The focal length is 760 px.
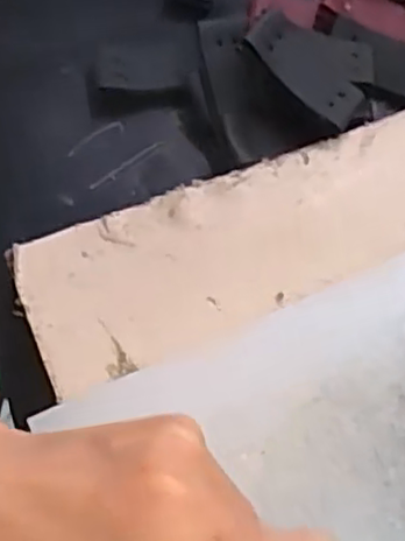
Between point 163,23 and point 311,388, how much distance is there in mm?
227

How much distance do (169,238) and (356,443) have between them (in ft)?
0.408

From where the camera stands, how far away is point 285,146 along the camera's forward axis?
0.359m

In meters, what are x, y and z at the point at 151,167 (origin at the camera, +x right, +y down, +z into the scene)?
(-0.024, -0.051, 0.387)

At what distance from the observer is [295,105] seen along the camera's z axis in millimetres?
357

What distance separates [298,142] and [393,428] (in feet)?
0.484

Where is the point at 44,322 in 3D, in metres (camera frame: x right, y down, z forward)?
(-0.065, 0.022, 0.322)

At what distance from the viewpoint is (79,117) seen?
15.51 inches

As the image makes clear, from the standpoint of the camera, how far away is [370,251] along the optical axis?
13.04 inches

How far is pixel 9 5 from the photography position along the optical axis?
17.03 inches

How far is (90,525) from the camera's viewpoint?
7.29 inches

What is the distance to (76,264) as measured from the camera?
0.333m

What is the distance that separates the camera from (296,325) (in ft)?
0.980

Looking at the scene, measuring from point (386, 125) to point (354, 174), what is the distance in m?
0.034

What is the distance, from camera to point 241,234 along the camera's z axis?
1.113ft

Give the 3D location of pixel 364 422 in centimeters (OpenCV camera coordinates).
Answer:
(6.2, 5.8, 27.8)

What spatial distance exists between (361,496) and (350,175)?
15.4 centimetres

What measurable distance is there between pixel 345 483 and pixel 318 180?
14.6 cm
